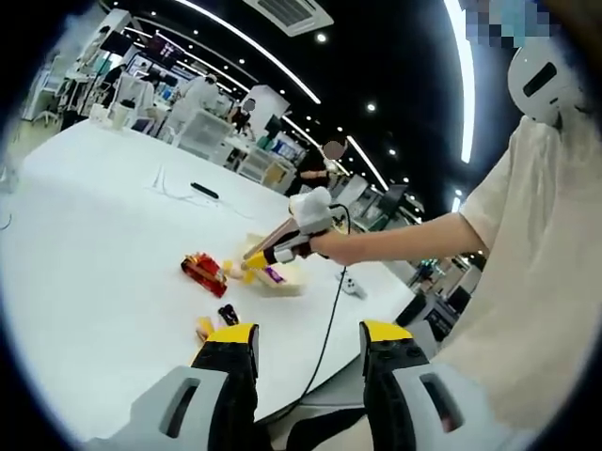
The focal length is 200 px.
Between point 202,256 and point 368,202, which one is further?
point 368,202

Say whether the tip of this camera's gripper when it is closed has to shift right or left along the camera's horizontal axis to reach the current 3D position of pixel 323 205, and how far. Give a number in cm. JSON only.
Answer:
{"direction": "right", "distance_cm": 3.2}

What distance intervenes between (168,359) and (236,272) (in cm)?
24.6

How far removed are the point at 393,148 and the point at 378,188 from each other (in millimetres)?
1205

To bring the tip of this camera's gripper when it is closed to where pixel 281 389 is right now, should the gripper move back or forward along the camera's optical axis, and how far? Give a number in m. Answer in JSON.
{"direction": "forward", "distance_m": 0.104}

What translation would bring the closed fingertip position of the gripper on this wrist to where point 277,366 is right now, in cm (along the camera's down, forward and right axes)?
(17.1, 14.2, -4.4)

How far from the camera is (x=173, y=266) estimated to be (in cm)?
30.1

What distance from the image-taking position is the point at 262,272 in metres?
0.44

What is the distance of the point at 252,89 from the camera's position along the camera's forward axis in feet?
15.22

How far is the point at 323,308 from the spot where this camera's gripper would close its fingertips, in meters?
0.42

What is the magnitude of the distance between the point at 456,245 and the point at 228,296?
17.39 inches

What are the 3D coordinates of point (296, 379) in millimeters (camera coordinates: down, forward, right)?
(245, 262, -15)

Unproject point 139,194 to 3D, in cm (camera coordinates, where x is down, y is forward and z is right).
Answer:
(-9.3, 37.4, -42.6)

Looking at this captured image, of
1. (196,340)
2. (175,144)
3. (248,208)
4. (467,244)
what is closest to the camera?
(196,340)

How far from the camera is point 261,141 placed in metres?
3.76

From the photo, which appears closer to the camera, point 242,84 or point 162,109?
point 162,109

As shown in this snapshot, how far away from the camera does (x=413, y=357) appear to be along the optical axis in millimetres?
61

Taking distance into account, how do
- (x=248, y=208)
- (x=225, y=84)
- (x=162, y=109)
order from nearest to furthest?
(x=248, y=208) < (x=162, y=109) < (x=225, y=84)

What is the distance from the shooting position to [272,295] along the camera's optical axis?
0.43 metres

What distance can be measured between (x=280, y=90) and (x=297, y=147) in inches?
76.15

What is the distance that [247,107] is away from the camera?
11.481 ft

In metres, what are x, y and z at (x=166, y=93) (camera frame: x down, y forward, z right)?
(-3.539, 3.264, -3.611)

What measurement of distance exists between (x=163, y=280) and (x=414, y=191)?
5.62 metres

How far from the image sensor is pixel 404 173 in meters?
4.69

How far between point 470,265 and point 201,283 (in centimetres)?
634.3

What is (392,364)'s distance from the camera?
60 millimetres

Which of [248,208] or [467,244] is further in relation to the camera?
[248,208]
